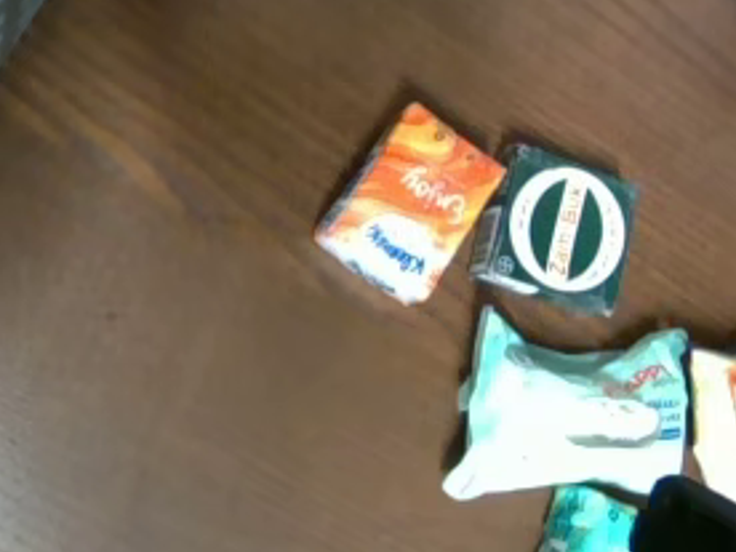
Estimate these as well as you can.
Question: If you measured from the camera, how much farther would the spot at pixel x=628, y=28 be than the spot at pixel x=393, y=534 (millimeters)? Roughly is fine.
Answer: Approximately 61 mm.

Question: Depth to the spot at pixel x=497, y=182, please. Report lengths in millimeters. Roughly is fine.
Answer: About 395 mm from the camera.

Question: what is distance of the spot at pixel x=505, y=318 to the camera
Report lengths in millimeters. Roughly is fine.
Answer: Roughly 422 mm.

Question: What's the distance from my viewpoint to the spot at pixel x=217, y=494 (millimeters)? Roughly is fine.
Answer: Maybe 372 mm.

